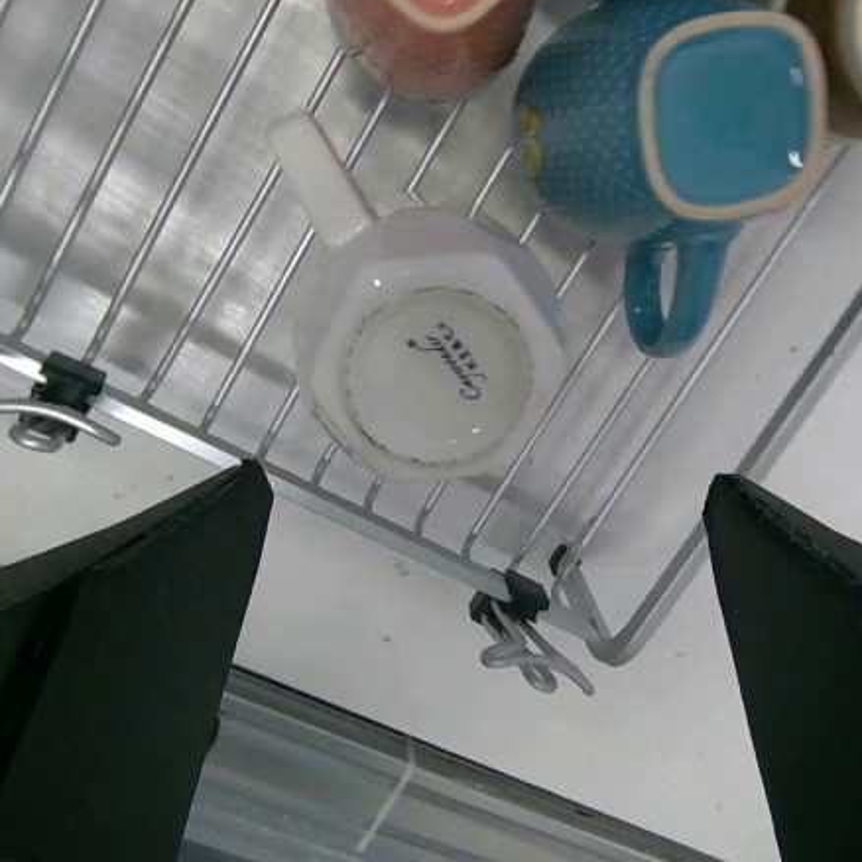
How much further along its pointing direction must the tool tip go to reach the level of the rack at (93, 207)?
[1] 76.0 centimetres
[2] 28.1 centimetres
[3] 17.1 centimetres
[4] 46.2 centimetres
[3] 17.1 centimetres

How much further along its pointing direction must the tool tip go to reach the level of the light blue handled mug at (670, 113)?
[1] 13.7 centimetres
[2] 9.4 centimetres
[2] 9.4 centimetres

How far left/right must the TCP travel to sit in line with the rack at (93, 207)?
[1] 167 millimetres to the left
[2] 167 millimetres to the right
[1] 167 millimetres to the left

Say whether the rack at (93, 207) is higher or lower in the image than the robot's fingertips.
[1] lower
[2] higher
[2] higher

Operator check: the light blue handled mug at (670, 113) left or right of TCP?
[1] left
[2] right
[2] right

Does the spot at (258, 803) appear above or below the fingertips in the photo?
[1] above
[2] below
[2] below

